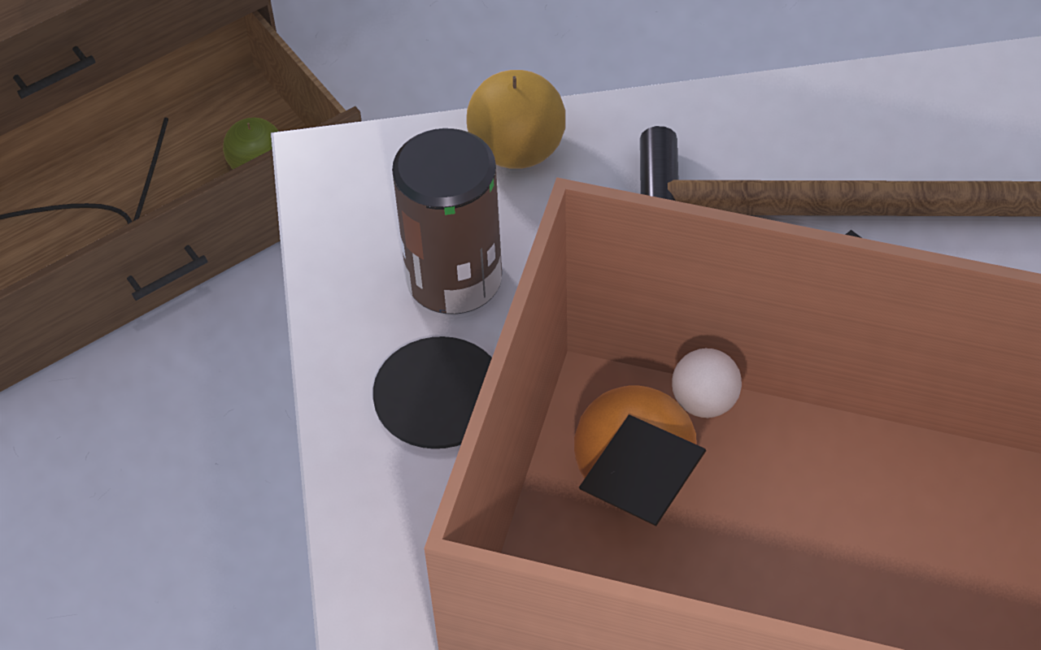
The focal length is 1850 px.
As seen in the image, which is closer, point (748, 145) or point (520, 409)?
point (520, 409)

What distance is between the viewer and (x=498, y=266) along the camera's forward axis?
124.4 centimetres

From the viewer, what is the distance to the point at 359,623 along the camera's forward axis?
1.119 m

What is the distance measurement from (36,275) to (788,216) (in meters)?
1.200

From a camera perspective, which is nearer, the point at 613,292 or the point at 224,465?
the point at 613,292

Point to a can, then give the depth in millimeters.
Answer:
(448,219), 1167 millimeters

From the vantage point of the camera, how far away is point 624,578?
3.704 feet

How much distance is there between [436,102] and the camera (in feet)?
8.499

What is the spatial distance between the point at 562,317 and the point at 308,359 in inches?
7.05

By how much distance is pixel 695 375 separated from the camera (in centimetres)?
112.0

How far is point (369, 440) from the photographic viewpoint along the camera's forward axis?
119.6 cm

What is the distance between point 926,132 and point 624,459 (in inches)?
15.94

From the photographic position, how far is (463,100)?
2.592 metres

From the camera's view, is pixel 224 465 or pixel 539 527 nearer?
pixel 539 527

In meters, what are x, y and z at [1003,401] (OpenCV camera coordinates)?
(0.299, 0.047, 1.141)

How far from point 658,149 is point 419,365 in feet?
0.773

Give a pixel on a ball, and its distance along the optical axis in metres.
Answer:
(707, 383), 1.118 metres

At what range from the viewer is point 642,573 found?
1.131 meters

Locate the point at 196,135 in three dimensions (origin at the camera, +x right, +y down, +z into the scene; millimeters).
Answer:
(-448, -263, 2555)
